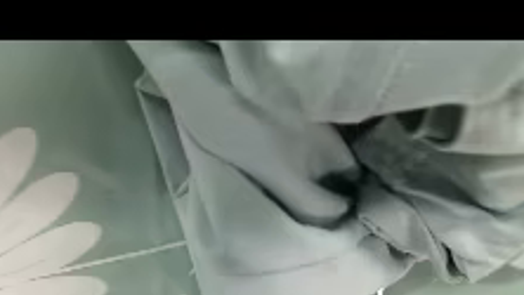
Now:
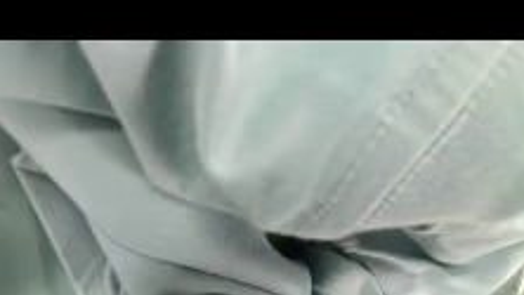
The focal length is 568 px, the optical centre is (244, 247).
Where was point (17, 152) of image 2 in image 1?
[141, 74]
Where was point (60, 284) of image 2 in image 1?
[165, 189]
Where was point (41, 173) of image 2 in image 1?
[160, 93]
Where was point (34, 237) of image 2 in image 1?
[150, 146]
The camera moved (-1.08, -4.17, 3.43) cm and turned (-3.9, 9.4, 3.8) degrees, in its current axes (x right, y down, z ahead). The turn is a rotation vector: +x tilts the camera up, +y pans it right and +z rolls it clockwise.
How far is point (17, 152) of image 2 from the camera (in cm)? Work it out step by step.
In image 1: (141, 74)
Lens distortion: small
Without the rotation = (141, 74) rotated by (3.9, -9.4, -3.8) degrees = (23, 32)
Parallax in y = 32 − 152 = -120 px
Pixels from centre = 32 − 247 = -215 px
Depth = (focal length × move down − pixels from centre × move ahead) ÷ parallax = (568 × (-4.17) − (-215) × 3.43) ÷ (-120) = (-2368.56 − (-737.45)) ÷ (-120) = -1631.11 ÷ (-120) = 13.6 cm
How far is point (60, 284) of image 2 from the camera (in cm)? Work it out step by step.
In image 1: (165, 189)
Lens distortion: small
Without the rotation = (165, 189) rotated by (3.9, -9.4, -3.8) degrees = (60, 155)
Parallax in y = 155 − 284 = -129 px
Pixels from centre = 155 − 247 = -92 px
Depth = (focal length × move down − pixels from centre × move ahead) ÷ parallax = (568 × (-4.17) − (-92) × 3.43) ÷ (-129) = (-2368.56 − (-315.56)) ÷ (-129) = -2053 ÷ (-129) = 15.9 cm
